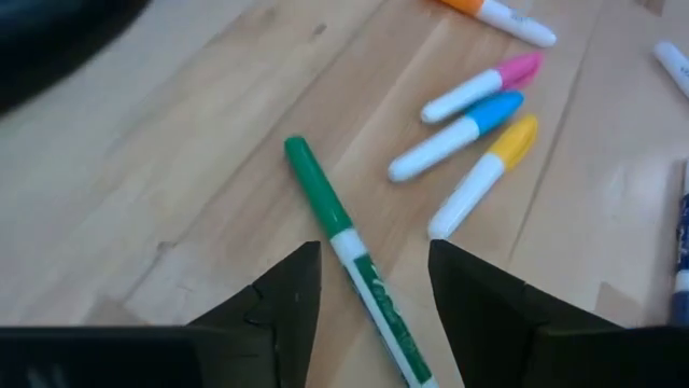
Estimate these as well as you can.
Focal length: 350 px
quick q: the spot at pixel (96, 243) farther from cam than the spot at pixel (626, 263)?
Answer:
no
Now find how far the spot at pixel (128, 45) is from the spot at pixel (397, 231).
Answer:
14.9 centimetres
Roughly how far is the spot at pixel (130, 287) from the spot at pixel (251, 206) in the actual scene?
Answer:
5.0 centimetres
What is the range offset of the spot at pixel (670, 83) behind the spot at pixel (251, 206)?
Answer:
8.3 centimetres
